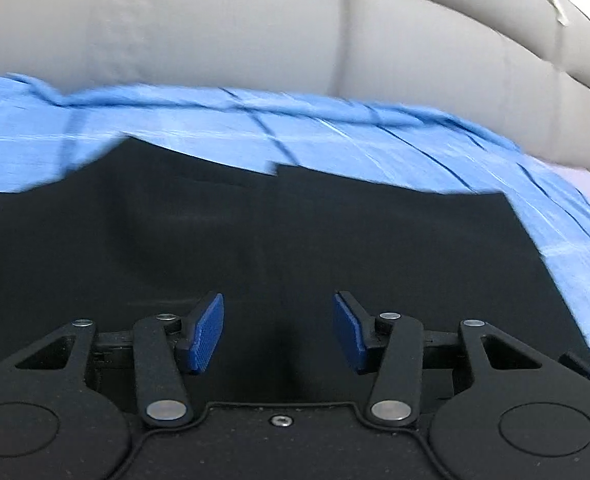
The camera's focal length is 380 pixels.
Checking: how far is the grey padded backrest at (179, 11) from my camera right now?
around 45.6 cm

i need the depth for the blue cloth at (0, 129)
around 31.0 cm

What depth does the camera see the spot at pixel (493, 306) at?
around 27.5 cm

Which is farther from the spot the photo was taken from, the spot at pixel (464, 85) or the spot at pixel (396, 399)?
the spot at pixel (464, 85)

